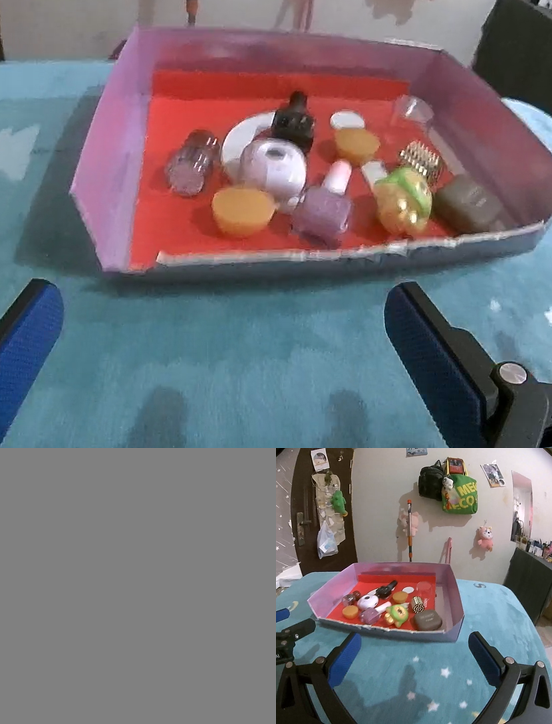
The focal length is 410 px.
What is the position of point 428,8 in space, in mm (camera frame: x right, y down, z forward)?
(576, -747, 1257)

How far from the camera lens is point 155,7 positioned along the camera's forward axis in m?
1.135

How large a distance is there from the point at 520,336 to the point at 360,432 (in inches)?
4.97

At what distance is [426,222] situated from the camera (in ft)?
0.861

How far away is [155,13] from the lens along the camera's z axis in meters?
1.149

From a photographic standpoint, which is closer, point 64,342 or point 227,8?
point 64,342

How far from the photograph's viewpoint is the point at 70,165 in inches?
10.73

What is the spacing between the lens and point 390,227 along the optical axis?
0.259 meters

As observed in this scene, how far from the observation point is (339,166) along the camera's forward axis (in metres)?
0.289

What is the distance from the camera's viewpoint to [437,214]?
28.7 cm

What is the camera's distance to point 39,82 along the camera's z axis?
351mm

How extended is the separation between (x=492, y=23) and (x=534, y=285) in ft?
4.778

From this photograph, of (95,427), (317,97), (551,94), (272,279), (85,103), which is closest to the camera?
(95,427)

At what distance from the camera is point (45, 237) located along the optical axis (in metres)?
0.224

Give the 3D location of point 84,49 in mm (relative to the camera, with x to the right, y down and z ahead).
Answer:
(-643, -587, 1191)

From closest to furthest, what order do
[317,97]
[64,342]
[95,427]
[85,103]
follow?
1. [95,427]
2. [64,342]
3. [85,103]
4. [317,97]

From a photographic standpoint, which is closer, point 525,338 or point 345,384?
point 345,384

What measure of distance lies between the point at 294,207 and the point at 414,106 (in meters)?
0.150

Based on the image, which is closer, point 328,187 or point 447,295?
point 447,295

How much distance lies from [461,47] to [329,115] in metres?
1.358

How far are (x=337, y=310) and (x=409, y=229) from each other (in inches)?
2.92

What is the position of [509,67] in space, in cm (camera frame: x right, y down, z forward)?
(87.4, -52.8, 124.8)

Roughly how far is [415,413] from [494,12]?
1592 millimetres
